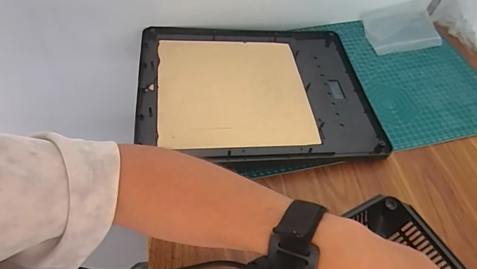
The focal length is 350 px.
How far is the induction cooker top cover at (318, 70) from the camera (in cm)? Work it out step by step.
Edges: (134, 139), (392, 145)
Real size ≈ 39.8 cm
Size in the image = √((392 - 134)² + (145 - 139)²) = 258 px
Distance from the camera = focal length × real size / size in the image = 350 × 39.8 / 258 = 54.0 cm
